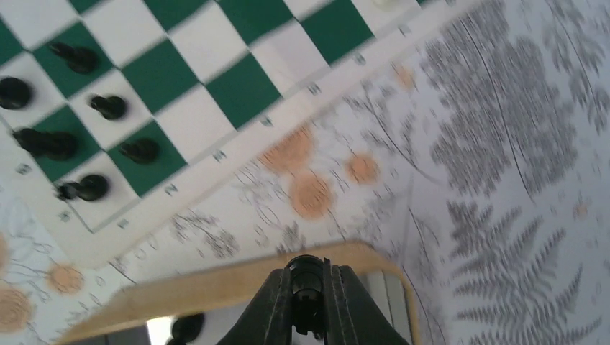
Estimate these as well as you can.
[request] Estimate the distance between the camera and the surface at (349,218). Use inches. No need to be exact.
[reply] 8
[request] How far does the surface at (94,185) lie from the point of view of this shot in inches? No need to be exact.
[reply] 7
[request] From this vantage point, how far off is the surface at (495,83) in inches? No need to be exact.
[reply] 8
[request] distance camera the surface at (508,88)
Use inches. No need to be exact.
[reply] 8
[request] distance camera the surface at (306,144)
Use inches. No need to be exact.
[reply] 8
[request] Distance of the surface at (227,310) from the lens in inches? No need to be exact.
[reply] 8
[request] Give me the range from the camera to the surface at (406,126). Use inches. No need to be exact.
[reply] 8
[request] So how far is the surface at (349,218) from the surface at (94,185) in inches? No need to be exact.
[reply] 6
